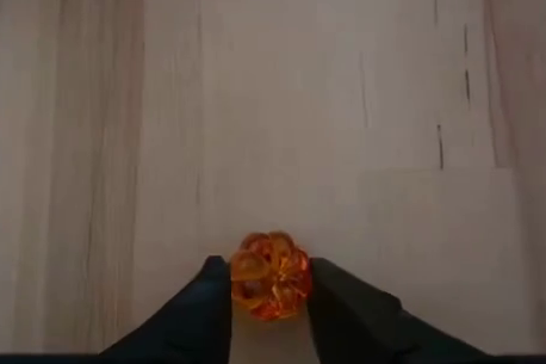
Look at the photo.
> would the tiny orange pumpkin-like trinket at <271, 277> be more than 4 cm across
(Y/N)
N
> What's the distance to the tiny orange pumpkin-like trinket at <271, 277> from the camera position?
Around 9.3 cm.
